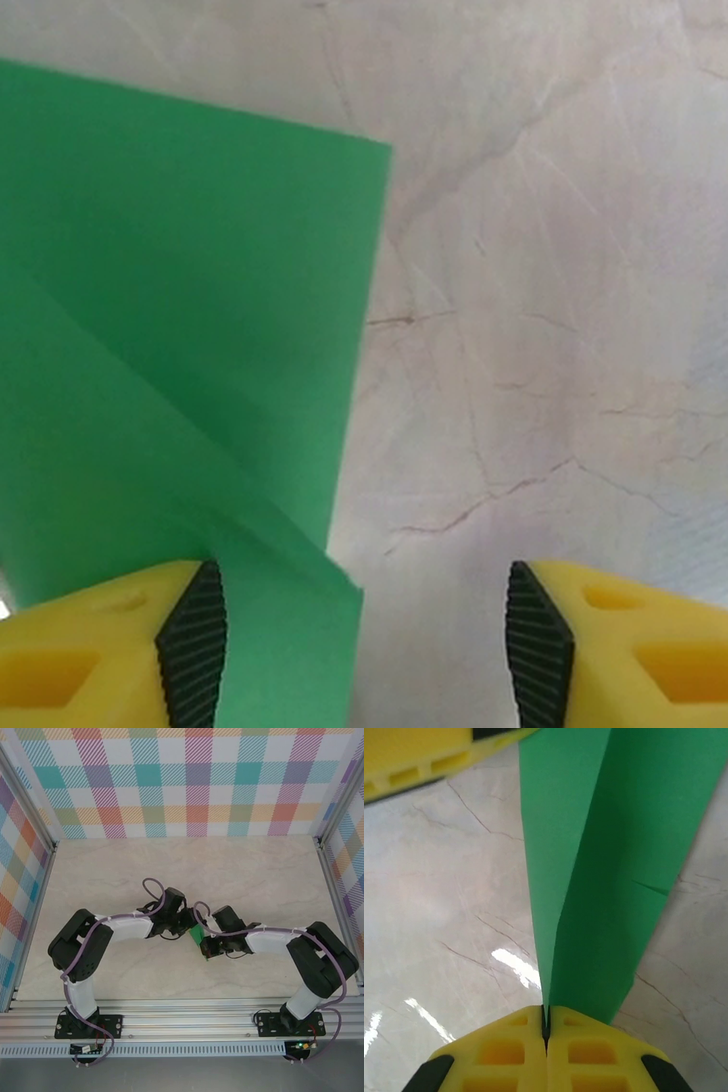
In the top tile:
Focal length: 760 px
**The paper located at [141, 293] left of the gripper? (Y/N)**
Y.

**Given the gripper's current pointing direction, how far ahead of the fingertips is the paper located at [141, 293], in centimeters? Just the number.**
2.5

